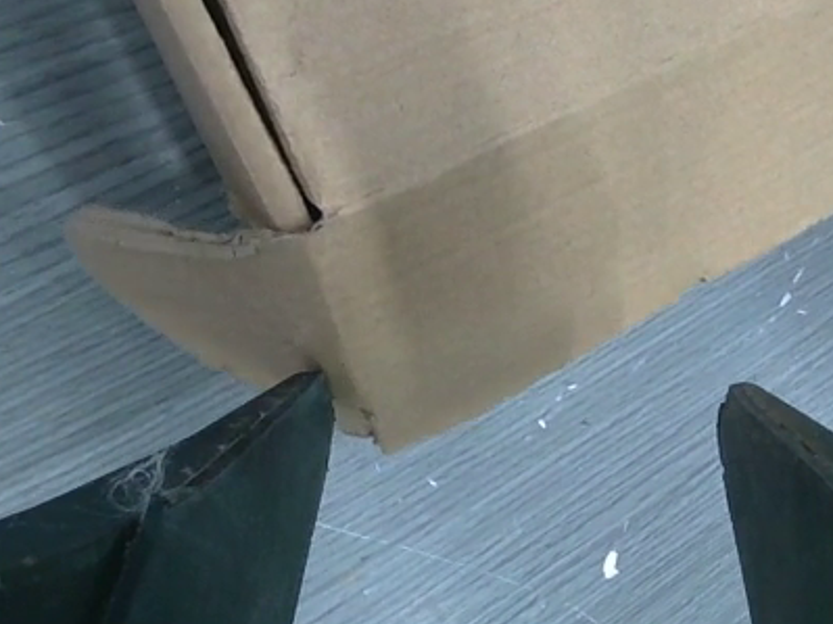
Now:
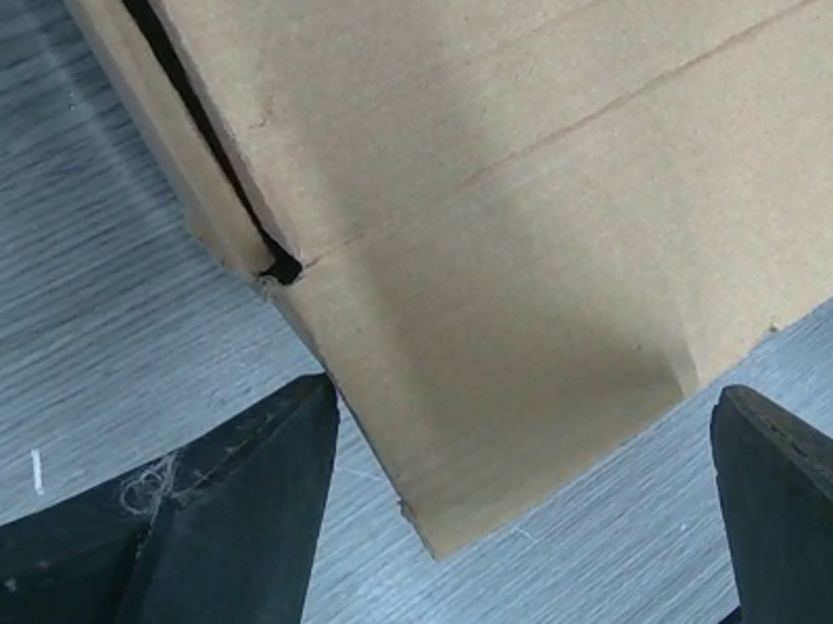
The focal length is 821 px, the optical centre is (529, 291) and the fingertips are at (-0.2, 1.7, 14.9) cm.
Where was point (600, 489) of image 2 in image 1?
[668, 574]
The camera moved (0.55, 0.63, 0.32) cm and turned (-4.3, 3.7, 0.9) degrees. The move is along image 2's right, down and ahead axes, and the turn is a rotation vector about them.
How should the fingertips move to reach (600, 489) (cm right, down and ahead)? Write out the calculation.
Match in image 1: (668, 574)
Lens distortion: small, but the parallax is too slight for a reliable depth
Estimated depth ≈ 27.1 cm
Right of the camera = (x - centre x) · depth / focal length = (600 - 529) · 27.1 / 821 = 2.3 cm
Down from the camera = (y - centre y) · depth / focal length = (489 - 291) · 27.1 / 821 = 6.5 cm
Offset = (right, down, depth) - fingertips = (2.3, 6.5, 27.1) - (-0.2, 1.7, 14.9) = (2.5, 4.8, 12.2) cm
Between the fingers? no
